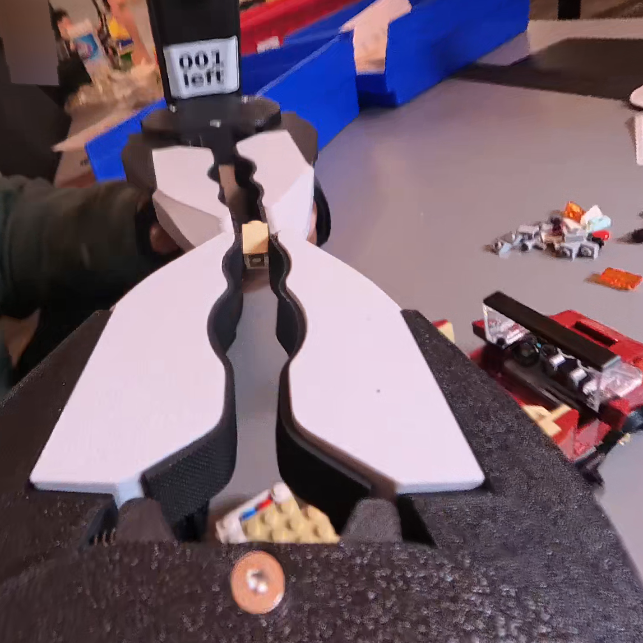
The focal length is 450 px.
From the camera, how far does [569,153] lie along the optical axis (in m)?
0.376

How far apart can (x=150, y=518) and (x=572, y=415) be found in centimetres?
13.7

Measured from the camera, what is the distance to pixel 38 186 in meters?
0.363

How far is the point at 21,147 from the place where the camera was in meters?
0.976

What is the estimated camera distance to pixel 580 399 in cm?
18.3

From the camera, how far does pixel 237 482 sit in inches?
9.08

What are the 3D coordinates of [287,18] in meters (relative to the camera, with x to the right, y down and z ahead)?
(-0.061, -0.525, 0.722)

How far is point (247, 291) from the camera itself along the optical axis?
0.346m

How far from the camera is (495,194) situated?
14.20 inches

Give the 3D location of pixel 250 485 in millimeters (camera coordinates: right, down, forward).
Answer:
(-37, 78, 229)

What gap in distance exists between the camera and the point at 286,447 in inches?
2.98

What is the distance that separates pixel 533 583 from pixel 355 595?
0.022 m

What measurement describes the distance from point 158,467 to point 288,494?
144mm

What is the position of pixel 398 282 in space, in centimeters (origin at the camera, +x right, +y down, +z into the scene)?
(4.8, -2.8, 31.3)

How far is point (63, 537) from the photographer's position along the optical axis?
0.057 m
